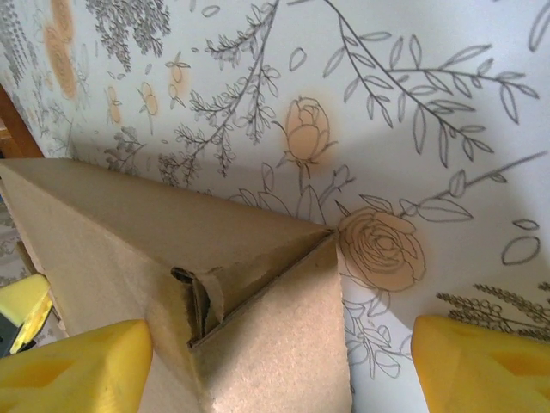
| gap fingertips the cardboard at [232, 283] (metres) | 0.028 |
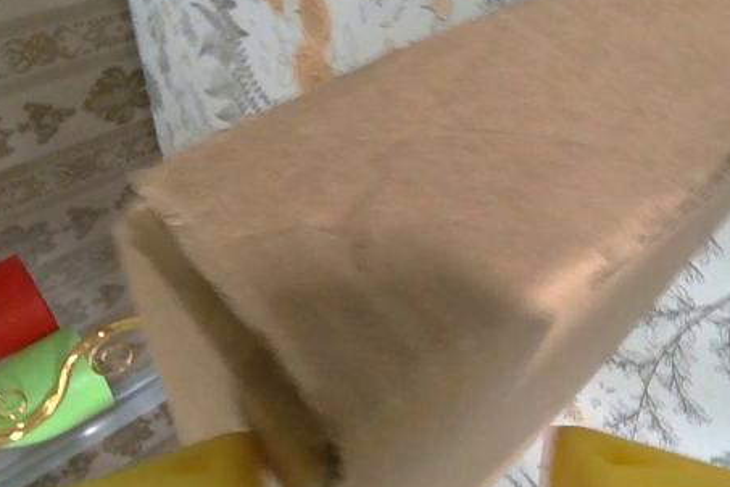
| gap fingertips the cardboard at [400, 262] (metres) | 0.030 |
